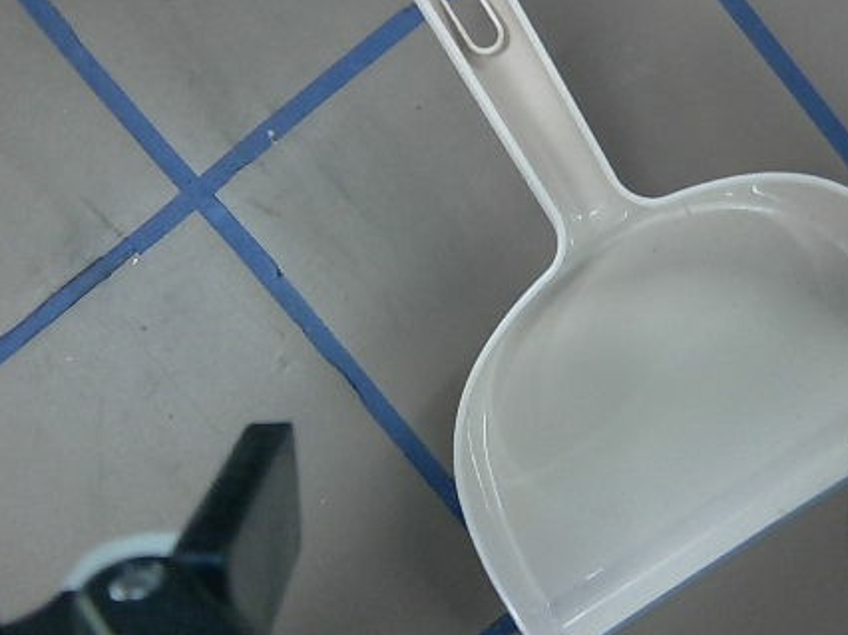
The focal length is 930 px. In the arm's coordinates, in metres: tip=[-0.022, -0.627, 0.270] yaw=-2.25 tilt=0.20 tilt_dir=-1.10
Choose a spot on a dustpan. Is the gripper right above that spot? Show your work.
Dustpan: at (677, 387)
Where the gripper would land: (502, 307)
Error right in the picture ≈ 0.079 m
Error up in the picture ≈ -0.037 m
Picture right, in the arm's axes = (cos(yaw), sin(yaw)) = (cos(-2.25), sin(-2.25)) = (-0.628, -0.778)
Picture up, in the arm's axes = (-sin(yaw), cos(yaw)) = (0.778, -0.628)
Move = error right × picture right + error up × picture up = 0.079 × (-0.628, -0.778) + (-0.037) × (0.778, -0.628) = (-0.078, -0.038) m
Goal = tip + move = (-0.022, -0.627) + (-0.078, -0.038) = (-0.100, -0.665) m
Length of the move = √((-0.078)² + (-0.038)²) = 0.087 m
Lined up (within 0.02 m)? 0.087 ≥ 0.02, so no
